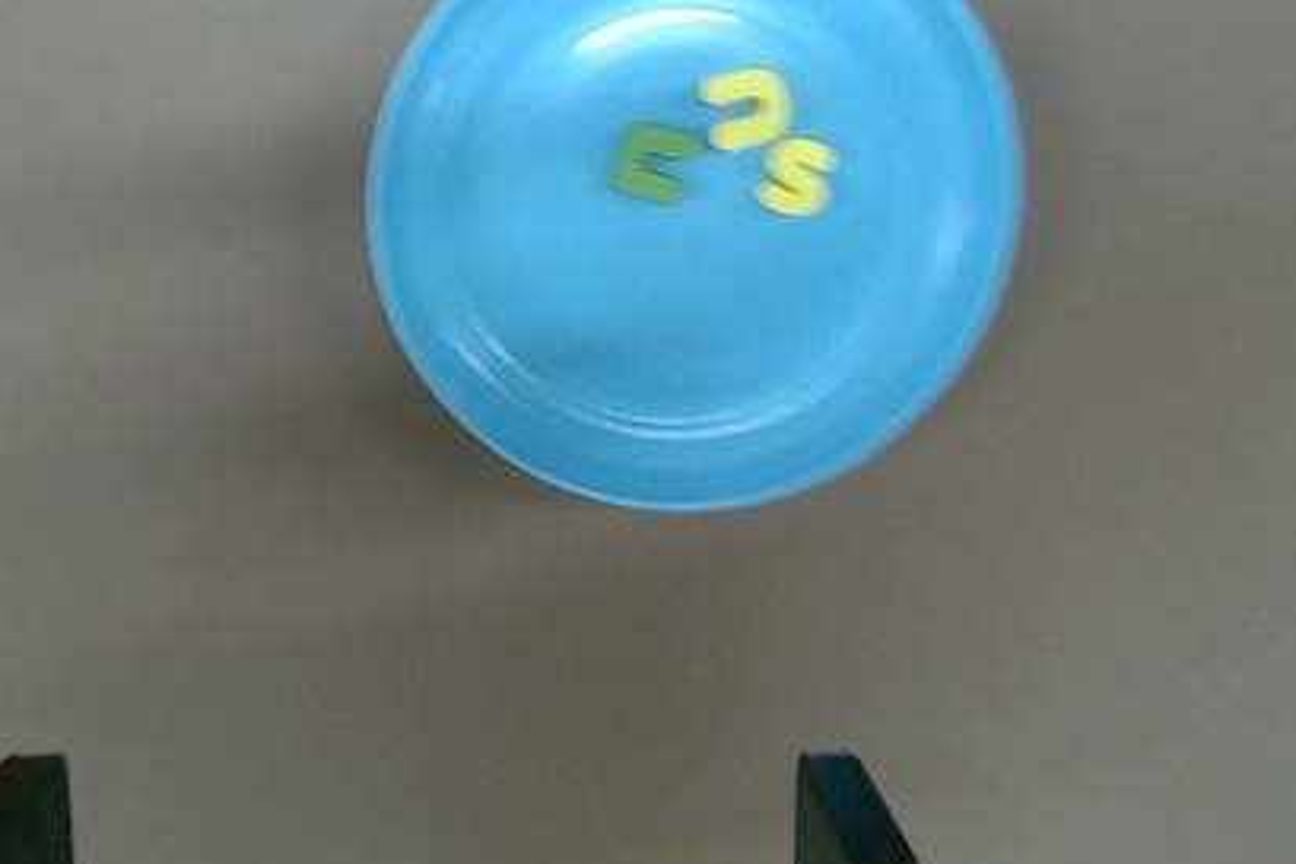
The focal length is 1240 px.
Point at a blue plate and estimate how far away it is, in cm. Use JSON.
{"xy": [690, 204], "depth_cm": 39.1}
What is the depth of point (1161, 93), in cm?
39.1
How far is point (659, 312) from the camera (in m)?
0.400
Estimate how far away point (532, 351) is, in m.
0.401
